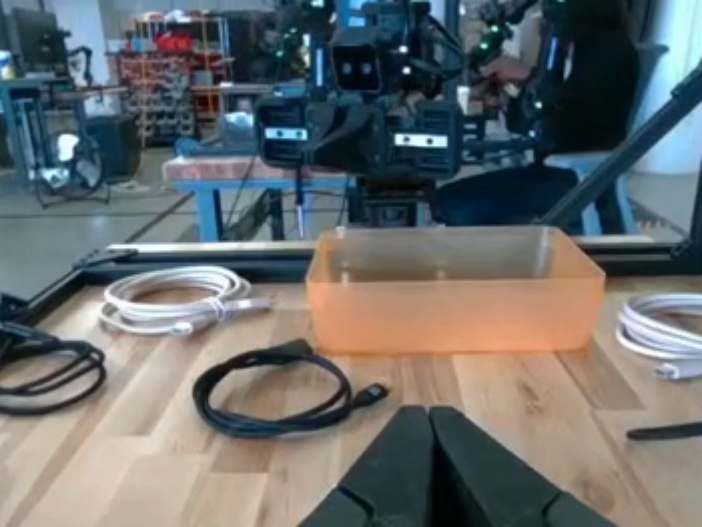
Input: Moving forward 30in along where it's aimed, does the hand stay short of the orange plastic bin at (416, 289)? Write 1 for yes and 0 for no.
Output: 0
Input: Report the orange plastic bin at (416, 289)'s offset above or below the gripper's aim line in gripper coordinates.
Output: down: 3.4in
